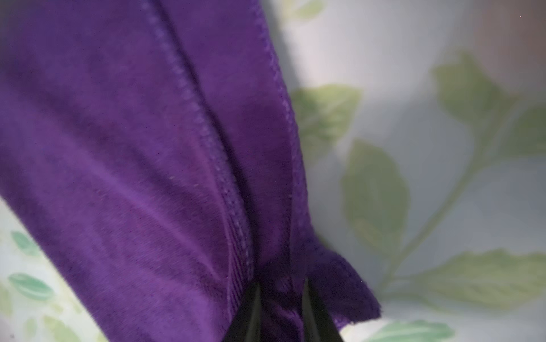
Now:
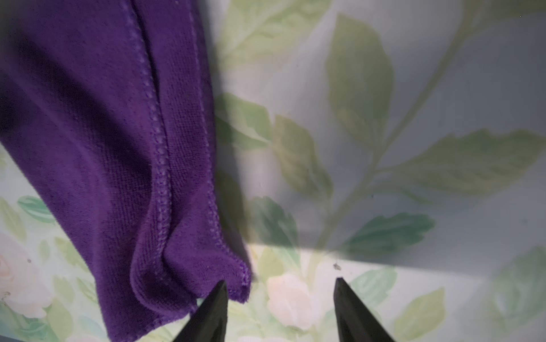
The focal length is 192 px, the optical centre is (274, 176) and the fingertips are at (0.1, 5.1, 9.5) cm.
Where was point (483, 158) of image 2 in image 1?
[501, 274]
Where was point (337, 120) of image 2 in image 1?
[354, 230]
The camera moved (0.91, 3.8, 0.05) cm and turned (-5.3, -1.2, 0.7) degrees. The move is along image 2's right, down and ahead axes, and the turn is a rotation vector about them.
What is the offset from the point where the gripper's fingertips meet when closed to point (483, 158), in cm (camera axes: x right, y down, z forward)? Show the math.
Same point in image 1: (501, 274)
Lens distortion: small
Corrected for the turn = (501, 274) rotated by (5.3, 1.2, -0.7) degrees = (502, 252)
Shift in y = 252 - 158 = 94 px
Pixels from centre = 252 - 176 = 76 px
Depth = (focal length · move down - pixels from centre · move ahead) / shift = (192 · 3.8 - 76 · 0.05) / 94 = (729.6 - 3.8) / 94 = 725.8 / 94 = 7.7 cm
Right of the camera = (x - centre x) · depth / focal length = (483 - 274) · 7.7 / 192 = 8.4 cm
Down from the camera = (y - centre y) · depth / focal length = (158 - 176) · 7.7 / 192 = -0.7 cm
Offset = (right, down, depth) - fingertips = (8.4, -0.7, 7.7) - (0.1, 5.1, 9.5) = (8.3, -5.8, -1.8) cm
Between the fingers? no
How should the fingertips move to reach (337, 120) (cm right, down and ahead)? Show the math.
Same point in image 1: (354, 230)
Lens distortion: small, but non-square pixels can throw off triangulation
Estimated depth ≈ 8.8 cm
Right of the camera ≈ 2.9 cm
Down from the camera ≈ -2.4 cm
Offset = (right, down, depth) - fingertips = (2.9, -2.4, 8.8) - (0.1, 5.1, 9.5) = (2.8, -7.5, -0.7) cm
Between the fingers? no
